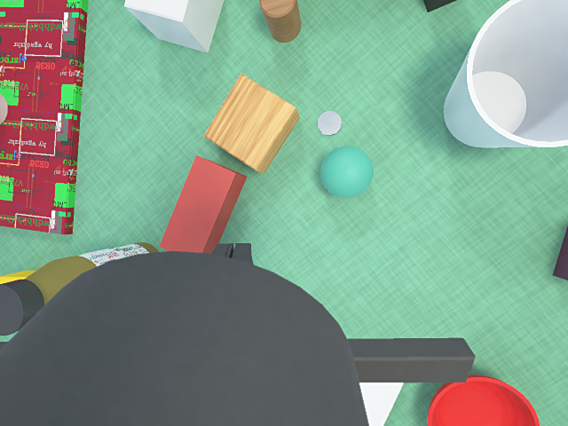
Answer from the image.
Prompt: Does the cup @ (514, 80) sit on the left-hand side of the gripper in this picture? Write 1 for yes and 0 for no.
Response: 0

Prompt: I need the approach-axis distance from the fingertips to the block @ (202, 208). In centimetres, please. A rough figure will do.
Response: ~14 centimetres

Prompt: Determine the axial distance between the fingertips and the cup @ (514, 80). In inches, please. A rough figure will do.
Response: ~7 inches

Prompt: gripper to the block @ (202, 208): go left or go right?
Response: left

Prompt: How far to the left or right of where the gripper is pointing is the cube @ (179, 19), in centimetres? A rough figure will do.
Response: left by 6 centimetres

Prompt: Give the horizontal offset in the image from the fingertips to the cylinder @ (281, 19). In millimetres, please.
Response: right by 16 millimetres

